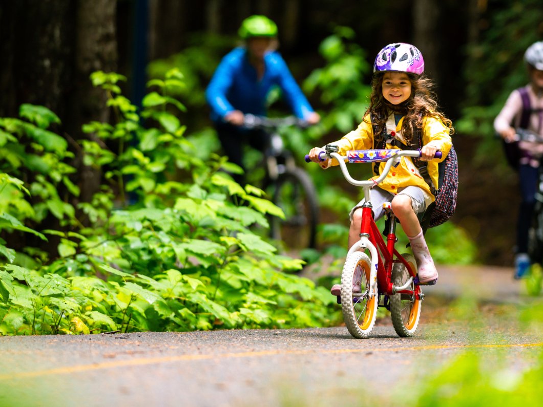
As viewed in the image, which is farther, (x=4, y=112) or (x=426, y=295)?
(x=426, y=295)

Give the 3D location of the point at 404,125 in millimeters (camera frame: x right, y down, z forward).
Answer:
(765, -449, 11187)

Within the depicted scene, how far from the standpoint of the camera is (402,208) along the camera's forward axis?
1052 centimetres

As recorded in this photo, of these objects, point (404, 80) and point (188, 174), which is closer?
point (404, 80)

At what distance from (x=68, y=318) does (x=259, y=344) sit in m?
1.67

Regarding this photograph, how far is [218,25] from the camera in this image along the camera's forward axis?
6621cm

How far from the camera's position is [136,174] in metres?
14.5

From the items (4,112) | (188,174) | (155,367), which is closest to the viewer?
(155,367)

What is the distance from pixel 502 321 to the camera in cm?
1404

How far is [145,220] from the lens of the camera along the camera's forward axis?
13331mm

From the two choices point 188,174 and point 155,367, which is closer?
point 155,367

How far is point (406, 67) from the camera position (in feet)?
36.3

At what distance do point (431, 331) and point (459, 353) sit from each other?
3089 millimetres

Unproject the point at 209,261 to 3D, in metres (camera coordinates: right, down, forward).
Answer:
(-0.41, 0.39, 13.06)

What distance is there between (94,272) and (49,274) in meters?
1.59

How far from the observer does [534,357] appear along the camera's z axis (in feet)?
27.6

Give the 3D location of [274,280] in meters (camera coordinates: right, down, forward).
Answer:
(0.02, 0.53, 13.46)

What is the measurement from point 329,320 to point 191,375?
707 centimetres

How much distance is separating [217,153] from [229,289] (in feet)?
55.4

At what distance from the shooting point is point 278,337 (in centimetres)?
1054

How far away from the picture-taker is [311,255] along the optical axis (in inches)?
600

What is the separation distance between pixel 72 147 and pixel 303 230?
4019 millimetres

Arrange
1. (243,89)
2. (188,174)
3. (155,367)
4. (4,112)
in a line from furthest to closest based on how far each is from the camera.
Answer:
(188,174) > (243,89) > (4,112) > (155,367)
